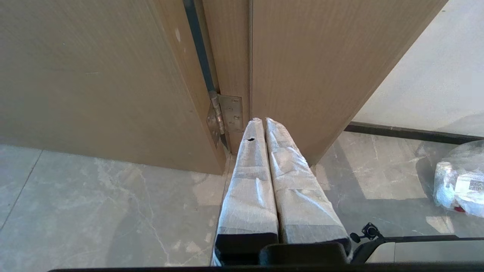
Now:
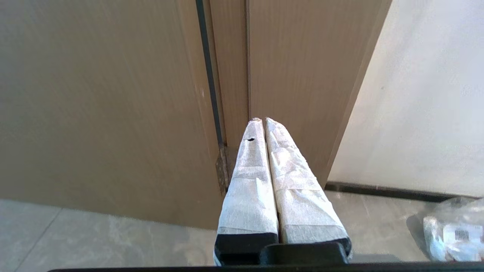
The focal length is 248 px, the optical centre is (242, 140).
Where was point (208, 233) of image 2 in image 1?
[204, 177]
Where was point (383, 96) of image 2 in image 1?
[437, 23]
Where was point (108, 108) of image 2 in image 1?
[42, 53]
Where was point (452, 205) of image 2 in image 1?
[472, 149]
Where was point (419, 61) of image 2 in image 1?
out of view
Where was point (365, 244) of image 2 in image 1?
[369, 188]
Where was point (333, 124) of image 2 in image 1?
[369, 75]
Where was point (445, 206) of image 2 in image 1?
[463, 150]
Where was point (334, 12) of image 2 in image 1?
out of view
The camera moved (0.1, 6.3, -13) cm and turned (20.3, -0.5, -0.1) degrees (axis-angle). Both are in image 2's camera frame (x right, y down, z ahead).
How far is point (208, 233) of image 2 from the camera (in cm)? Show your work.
In image 1: (204, 177)
Lens distortion: small
Without the rotation = (204, 177) rotated by (-20.3, 0.5, 0.1) degrees = (201, 276)
Shift in y = 276 - 233 = 43 px
Pixels from centre = 276 - 140 = 136 px
Depth = (focal length · move down - pixels from centre · move ahead) / shift = (248 · 6.3 - 136 · (-13)) / 43 = (1562.4 - (-1768)) / 43 = 3330.4 / 43 = 77.5 cm
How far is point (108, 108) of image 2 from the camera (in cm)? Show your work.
In image 1: (42, 53)
Lens distortion: small
Without the rotation = (42, 53) rotated by (-20.3, 0.5, 0.1) degrees = (57, 144)
Shift in x = 57 - 108 = -51 px
Pixels from centre = 57 - 242 = -185 px
Depth = (focal length · move right - pixels from centre · move ahead) / shift = (248 · 0.1 - (-185) · (-13)) / (-51) = (24.8 - 2405) / (-51) = -2380.2 / (-51) = 46.7 cm
